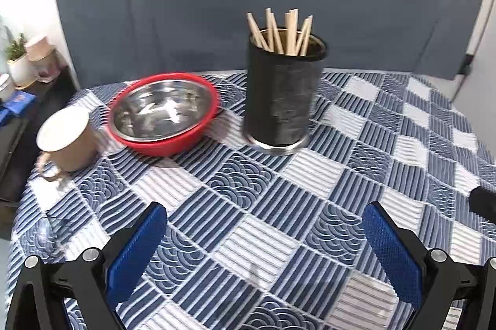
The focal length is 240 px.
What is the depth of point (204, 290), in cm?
21.9
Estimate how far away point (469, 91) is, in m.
0.667
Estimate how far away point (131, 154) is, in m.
0.342
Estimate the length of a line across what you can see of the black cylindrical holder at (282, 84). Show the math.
Actual size ≈ 9.0 cm
Edges: (247, 91), (313, 96)
Size in pixels = √((313 − 247)² + (96 − 91)²) = 66 px
